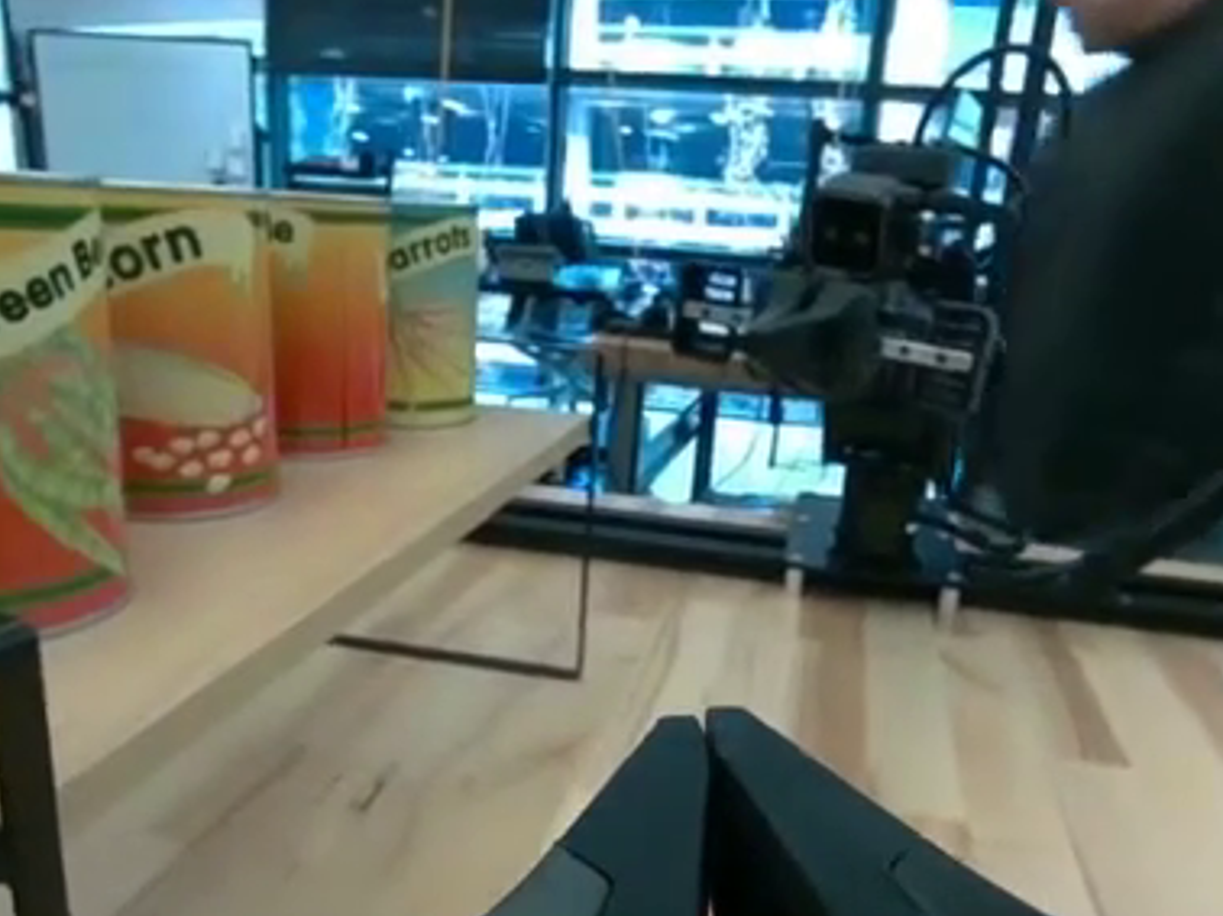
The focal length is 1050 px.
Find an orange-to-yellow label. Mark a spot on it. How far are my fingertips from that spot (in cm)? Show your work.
Where the fingertips would meet: at (700, 756), depth ≈ 11.0 cm
Orange-to-yellow label: at (192, 338), depth ≈ 31.2 cm
Forward = object depth − fingertip depth = 31.2 − 11.0 = 20.2 cm
Right of the fingertips ≈ -13.3 cm
Down from the fingertips ≈ -8.9 cm
Distance = √(forward² + right² + down²) = √(20.2² + (-13.3)² + (-8.9)²) = 25.8 cm
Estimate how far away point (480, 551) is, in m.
0.78
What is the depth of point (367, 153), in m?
4.26
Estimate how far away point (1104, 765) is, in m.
0.53
